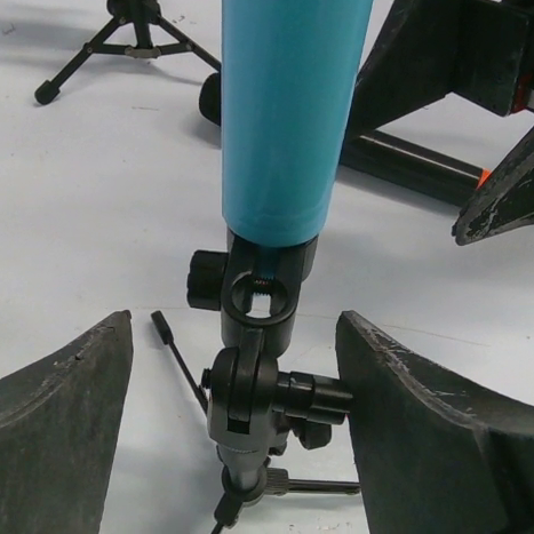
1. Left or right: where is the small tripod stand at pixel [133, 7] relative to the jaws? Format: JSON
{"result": "left"}
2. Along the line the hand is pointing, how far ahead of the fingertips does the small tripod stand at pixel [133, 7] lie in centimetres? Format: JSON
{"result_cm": 37.4}
